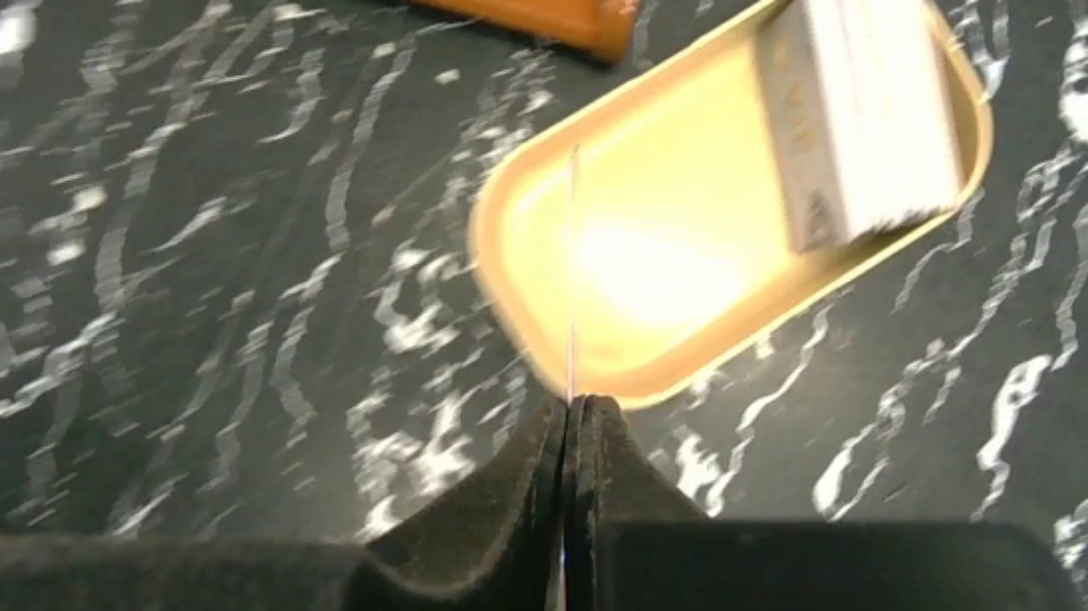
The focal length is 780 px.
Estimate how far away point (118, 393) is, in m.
0.30
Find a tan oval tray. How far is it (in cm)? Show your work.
Position in the image: (683, 272)
Edge pixels: (641, 78), (787, 317)
Apparent size = √((787 - 641)² + (317 - 78)²) = 280 px
True size ≈ 10.3 cm
Depth = focal length × true size / apparent size = 780 × 10.3 / 280 = 28.7 cm
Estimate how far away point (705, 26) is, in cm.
31.7
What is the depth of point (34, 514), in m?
0.30
